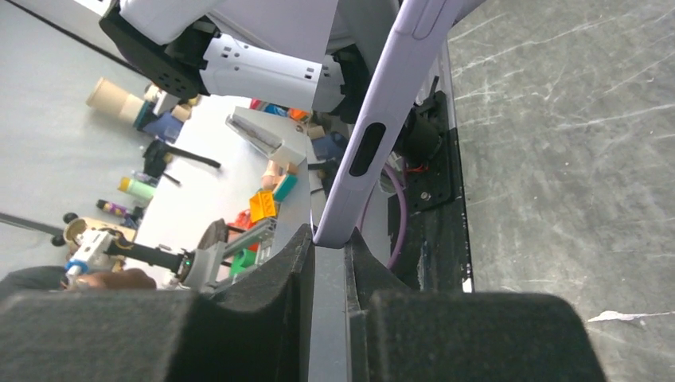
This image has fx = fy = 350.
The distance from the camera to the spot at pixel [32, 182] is 88 inches.
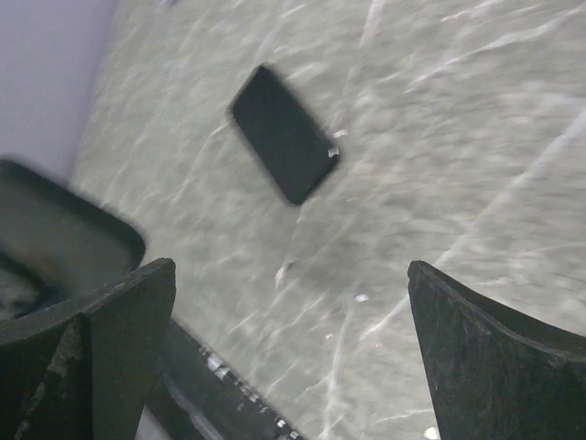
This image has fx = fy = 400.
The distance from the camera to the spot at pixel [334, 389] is 13 inches.
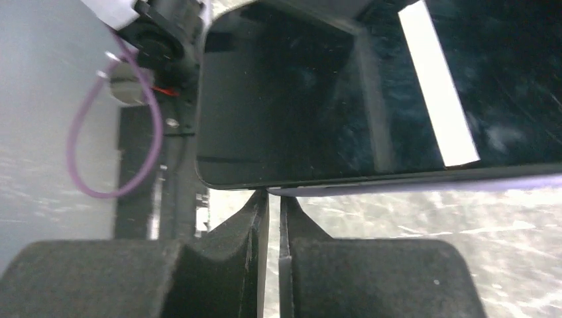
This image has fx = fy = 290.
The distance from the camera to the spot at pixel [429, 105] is 4 inches.
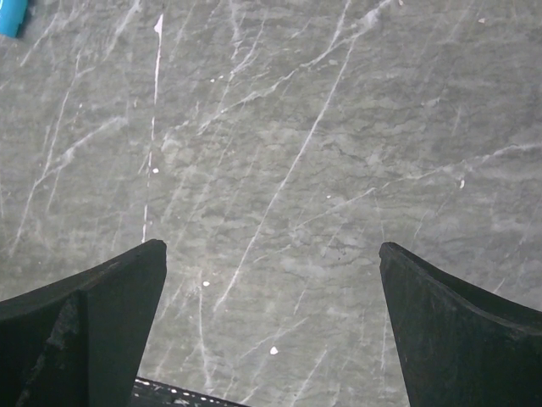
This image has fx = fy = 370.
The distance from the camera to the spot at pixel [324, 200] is 15 inches.
